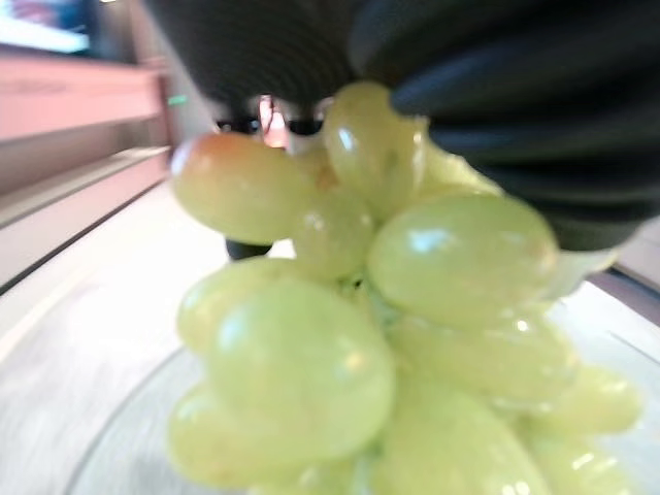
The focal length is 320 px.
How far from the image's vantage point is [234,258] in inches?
3.28

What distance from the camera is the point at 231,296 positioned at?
0.221ft

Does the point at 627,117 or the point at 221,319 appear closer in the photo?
the point at 627,117

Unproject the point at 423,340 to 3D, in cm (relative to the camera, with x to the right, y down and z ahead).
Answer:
(1.8, 1.6, 6.8)

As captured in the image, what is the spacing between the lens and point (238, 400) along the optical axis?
0.06 meters

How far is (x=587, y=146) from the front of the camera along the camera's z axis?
0.132 ft

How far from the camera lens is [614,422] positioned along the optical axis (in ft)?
0.27

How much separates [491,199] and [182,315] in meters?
0.07

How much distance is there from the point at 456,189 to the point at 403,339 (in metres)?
0.04

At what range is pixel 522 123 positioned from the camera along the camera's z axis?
0.04 metres

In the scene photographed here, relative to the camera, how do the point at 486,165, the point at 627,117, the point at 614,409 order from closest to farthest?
the point at 627,117 < the point at 486,165 < the point at 614,409

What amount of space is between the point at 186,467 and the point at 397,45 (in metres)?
0.09

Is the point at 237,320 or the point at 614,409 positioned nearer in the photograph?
the point at 237,320

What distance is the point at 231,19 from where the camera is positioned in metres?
0.05

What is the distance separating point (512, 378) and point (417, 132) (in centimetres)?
5.4

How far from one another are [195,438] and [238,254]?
42mm

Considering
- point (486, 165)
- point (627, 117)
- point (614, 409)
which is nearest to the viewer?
point (627, 117)

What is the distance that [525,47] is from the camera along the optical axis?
3.6 centimetres

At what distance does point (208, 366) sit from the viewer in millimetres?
66

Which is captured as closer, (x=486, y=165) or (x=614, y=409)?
(x=486, y=165)

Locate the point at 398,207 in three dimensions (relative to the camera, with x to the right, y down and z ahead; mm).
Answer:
(13, -12, 67)

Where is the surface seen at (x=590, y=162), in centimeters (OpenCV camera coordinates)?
(3.4, -1.3, 4.3)
